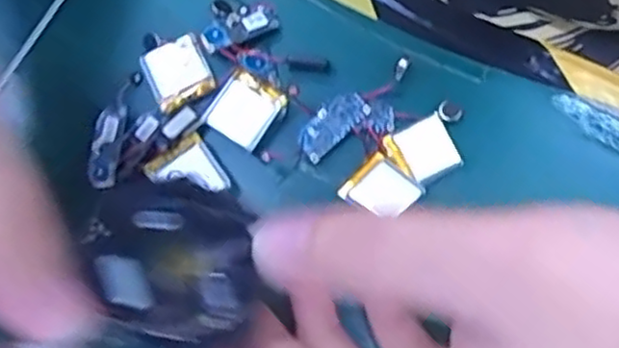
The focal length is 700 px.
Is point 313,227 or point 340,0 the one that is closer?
point 313,227

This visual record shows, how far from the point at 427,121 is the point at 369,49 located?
3.6 cm

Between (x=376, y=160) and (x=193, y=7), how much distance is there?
91 mm

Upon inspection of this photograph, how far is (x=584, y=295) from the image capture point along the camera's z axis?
14.4 centimetres

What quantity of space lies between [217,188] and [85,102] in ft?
0.20

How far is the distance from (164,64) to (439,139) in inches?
4.08

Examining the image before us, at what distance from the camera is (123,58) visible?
260 mm

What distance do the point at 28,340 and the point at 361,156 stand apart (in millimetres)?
127

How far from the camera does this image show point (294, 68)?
0.26 meters

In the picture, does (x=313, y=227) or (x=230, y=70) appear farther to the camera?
(x=230, y=70)

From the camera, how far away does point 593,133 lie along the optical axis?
0.25m

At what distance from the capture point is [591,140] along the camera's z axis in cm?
24.8

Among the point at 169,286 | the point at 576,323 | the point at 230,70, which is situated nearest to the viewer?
the point at 576,323

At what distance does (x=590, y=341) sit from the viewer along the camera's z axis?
143 millimetres

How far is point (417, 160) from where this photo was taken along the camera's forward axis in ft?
0.80

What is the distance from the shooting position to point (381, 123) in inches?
9.83

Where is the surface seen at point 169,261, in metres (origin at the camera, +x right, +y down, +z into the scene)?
(-0.039, 0.024, 0.202)

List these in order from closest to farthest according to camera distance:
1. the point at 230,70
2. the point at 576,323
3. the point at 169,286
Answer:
the point at 576,323 < the point at 169,286 < the point at 230,70

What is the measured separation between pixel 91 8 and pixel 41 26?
19 mm

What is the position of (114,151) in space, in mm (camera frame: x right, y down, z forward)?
(-67, -9, 247)

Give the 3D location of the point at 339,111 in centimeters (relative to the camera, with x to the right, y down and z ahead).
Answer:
(1.1, -2.2, 24.6)

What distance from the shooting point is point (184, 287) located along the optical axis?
0.20 meters
